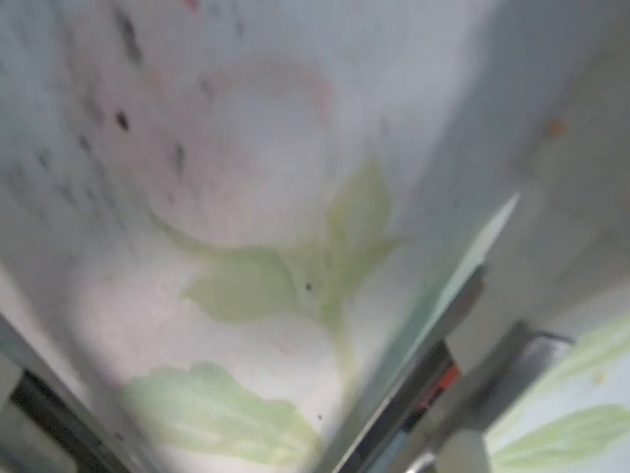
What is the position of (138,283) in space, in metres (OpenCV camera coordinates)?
(-0.032, 0.008, 0.065)

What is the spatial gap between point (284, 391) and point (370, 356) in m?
0.020

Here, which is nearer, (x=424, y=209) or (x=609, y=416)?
(x=424, y=209)

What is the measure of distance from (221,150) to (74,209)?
2.6cm

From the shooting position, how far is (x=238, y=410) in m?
0.084

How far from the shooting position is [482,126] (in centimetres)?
6.8

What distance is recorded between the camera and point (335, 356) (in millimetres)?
83

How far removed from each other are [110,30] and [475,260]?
0.070 metres

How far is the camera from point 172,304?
0.068 m

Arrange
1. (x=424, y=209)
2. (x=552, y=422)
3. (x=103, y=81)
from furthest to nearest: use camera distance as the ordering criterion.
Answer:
(x=552, y=422) → (x=424, y=209) → (x=103, y=81)

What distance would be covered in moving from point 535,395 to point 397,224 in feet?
0.198

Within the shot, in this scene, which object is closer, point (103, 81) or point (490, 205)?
point (103, 81)

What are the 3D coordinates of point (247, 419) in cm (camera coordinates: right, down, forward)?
(-1.6, 4.0, 8.6)

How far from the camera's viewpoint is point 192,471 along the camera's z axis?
91 millimetres

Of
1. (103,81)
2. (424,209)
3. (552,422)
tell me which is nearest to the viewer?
(103,81)

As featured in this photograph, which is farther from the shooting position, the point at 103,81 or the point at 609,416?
the point at 609,416

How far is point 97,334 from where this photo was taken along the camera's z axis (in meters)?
0.067

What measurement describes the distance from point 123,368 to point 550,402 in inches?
3.95

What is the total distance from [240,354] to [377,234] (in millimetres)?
35

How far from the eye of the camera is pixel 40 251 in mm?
58

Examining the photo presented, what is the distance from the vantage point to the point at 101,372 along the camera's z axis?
0.234 ft

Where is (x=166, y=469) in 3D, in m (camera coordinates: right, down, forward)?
(-0.038, 0.056, 0.089)

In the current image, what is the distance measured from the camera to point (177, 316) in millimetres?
70
